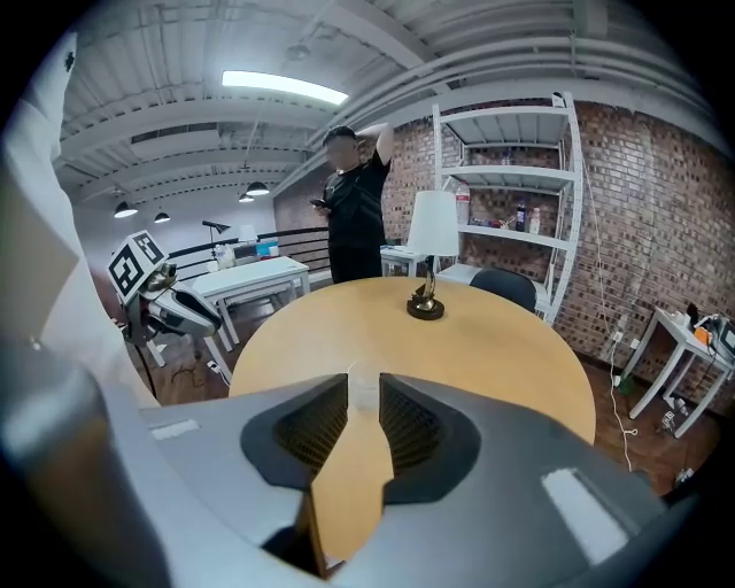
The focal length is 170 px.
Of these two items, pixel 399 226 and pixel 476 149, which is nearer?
pixel 476 149

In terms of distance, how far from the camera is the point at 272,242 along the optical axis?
5.419 feet

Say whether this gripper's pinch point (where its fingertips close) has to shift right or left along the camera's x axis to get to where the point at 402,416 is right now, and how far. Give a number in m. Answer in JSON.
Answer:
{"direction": "right", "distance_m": 0.026}

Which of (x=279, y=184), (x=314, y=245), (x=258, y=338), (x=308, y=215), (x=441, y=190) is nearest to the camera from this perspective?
(x=258, y=338)

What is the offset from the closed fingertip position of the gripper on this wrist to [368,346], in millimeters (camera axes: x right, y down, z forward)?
(7, 87, 326)

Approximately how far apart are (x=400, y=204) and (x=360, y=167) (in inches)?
53.85

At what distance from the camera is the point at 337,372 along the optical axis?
13.88 inches

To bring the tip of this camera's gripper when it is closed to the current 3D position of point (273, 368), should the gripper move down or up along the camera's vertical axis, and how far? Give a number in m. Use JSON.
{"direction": "down", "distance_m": 0.126}

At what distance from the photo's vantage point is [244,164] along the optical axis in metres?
2.825

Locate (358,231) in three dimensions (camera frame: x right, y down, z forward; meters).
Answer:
(-0.053, -0.346, 0.964)

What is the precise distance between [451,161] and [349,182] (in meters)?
1.368

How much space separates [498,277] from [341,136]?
4.119 feet

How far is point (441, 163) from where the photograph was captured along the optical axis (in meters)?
1.054

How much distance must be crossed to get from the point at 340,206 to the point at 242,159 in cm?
399.0

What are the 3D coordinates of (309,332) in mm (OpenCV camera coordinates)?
(-172, 121, 488)

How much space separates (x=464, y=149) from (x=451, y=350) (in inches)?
76.94

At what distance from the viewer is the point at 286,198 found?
16.971 ft

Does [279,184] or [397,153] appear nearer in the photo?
[397,153]

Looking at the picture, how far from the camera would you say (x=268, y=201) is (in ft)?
17.417

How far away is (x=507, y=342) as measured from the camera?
396mm

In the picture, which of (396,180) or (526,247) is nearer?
(526,247)

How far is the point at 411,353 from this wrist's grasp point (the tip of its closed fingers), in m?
0.332

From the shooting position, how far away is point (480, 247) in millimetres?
1580

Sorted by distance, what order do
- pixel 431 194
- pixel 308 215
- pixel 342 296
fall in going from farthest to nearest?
pixel 308 215
pixel 342 296
pixel 431 194

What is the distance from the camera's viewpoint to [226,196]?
435.9cm

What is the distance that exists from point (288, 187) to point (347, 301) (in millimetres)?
6004

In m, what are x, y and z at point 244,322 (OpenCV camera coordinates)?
(-1.591, 0.393, 1.934)
